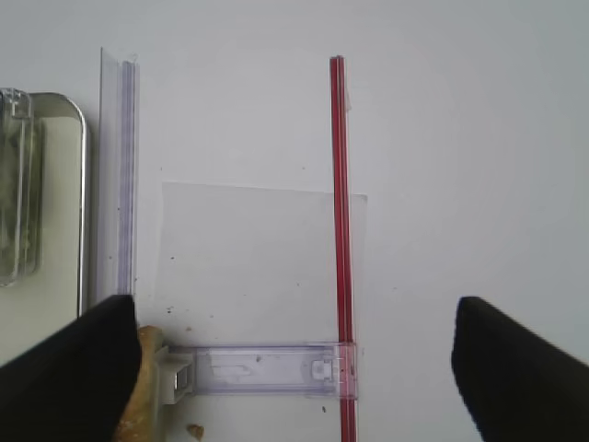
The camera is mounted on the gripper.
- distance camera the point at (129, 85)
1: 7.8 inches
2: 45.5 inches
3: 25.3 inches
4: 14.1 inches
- 4: 14.1 inches
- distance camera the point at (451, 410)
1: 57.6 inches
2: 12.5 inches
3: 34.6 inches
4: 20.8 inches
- 2: 12.5 inches
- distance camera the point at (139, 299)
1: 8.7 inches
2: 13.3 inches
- 2: 13.3 inches
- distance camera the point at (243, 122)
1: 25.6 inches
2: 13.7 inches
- 2: 13.7 inches
